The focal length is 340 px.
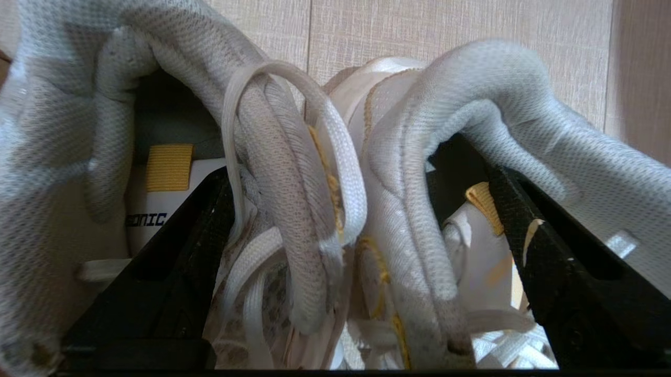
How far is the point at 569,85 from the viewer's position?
212 millimetres

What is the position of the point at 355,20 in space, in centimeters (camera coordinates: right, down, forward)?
(1.1, -9.8, 19.3)

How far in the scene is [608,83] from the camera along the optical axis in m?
0.217

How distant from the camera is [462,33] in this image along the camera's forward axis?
20.2cm

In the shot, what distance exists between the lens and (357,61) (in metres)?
0.194

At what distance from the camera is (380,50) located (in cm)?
19.5

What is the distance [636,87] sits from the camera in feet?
0.726

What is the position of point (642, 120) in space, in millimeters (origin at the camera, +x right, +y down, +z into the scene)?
(207, -46, 223)

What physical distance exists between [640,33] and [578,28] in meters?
0.047

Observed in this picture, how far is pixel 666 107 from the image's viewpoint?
225 mm

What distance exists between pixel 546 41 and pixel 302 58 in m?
0.155

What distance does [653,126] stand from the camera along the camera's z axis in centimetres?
22.4

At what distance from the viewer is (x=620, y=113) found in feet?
0.720

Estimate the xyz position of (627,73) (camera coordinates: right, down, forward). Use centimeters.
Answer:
(19.4, -7.7, 22.0)
